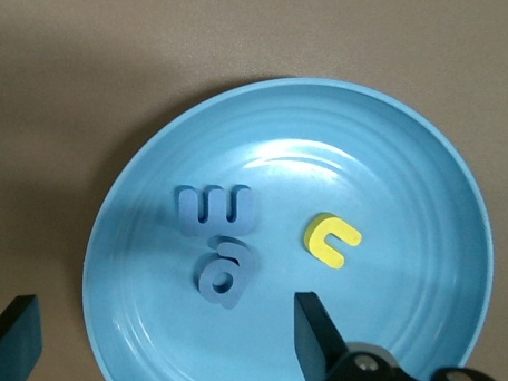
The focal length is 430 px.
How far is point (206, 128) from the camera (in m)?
0.199
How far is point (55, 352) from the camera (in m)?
0.220
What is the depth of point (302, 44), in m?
0.212
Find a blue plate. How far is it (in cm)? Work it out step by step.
Location: (417, 208)
Opposite edges: (83, 278), (485, 206)
Apparent size = sqrt((485 - 83)^2 + (278 - 206)^2) = 408 px
Actual size: about 18.9 cm
Distance = focal length * actual size / apparent size = 430 * 18.9 / 408 = 19.9 cm
